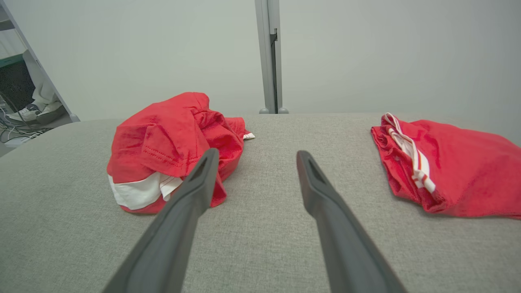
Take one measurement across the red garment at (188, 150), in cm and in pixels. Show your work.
Actual size ≈ 14.8 cm
Opposite edges: (110, 159), (243, 145)
Size in pixels = sqrt((243 - 110)^2 + (159 - 145)^2) = 134 px
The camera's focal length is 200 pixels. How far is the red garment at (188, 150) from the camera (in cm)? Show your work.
Depth = focal length * actual size / size in pixels = 200 * 14.8 / 134 = 22.1 cm
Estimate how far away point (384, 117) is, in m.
0.32
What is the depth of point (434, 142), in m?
0.26
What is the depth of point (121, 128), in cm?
20.9
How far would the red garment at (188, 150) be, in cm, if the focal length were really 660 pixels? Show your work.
Depth = focal length * actual size / size in pixels = 660 * 14.8 / 134 = 72.9 cm
